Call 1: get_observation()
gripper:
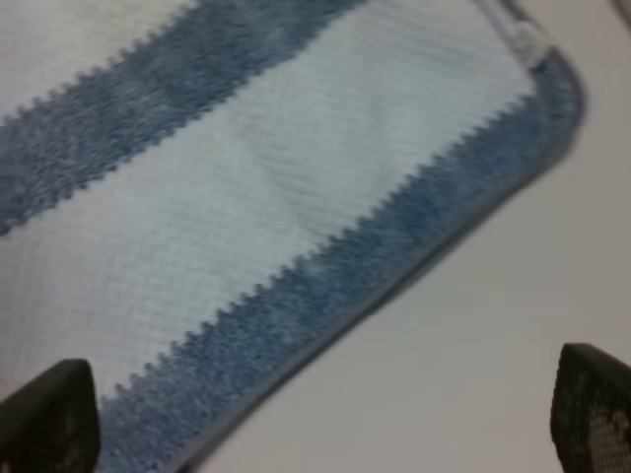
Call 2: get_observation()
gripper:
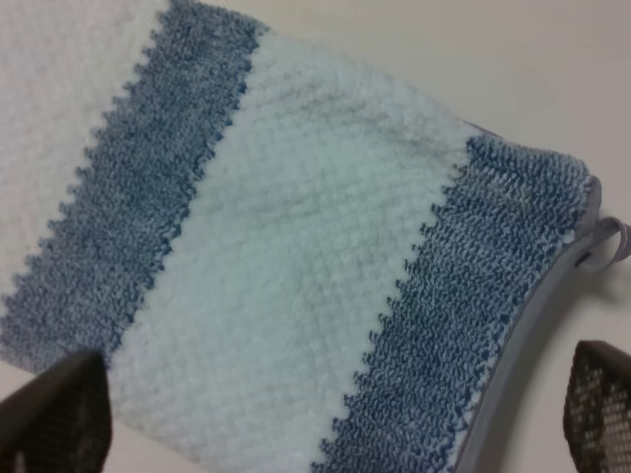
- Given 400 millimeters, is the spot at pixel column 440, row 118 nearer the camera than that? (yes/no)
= Yes
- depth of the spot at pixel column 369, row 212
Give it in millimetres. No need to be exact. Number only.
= 232
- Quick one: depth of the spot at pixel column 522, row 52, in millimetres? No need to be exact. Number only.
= 272
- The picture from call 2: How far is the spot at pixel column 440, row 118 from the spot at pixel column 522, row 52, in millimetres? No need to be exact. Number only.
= 79
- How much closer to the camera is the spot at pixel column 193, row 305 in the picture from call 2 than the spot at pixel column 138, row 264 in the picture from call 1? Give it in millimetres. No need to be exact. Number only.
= 70
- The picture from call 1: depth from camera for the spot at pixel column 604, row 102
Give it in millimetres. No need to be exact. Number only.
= 371
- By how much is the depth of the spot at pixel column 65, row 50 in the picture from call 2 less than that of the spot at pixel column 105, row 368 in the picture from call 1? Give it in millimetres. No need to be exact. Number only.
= 45
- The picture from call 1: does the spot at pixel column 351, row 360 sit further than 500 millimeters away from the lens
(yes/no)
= No
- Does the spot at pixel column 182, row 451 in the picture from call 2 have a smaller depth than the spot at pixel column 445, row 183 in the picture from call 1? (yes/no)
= Yes
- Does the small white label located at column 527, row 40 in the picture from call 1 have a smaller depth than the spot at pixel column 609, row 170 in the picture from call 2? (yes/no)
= No
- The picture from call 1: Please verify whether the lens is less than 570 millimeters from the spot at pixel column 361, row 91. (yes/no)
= Yes
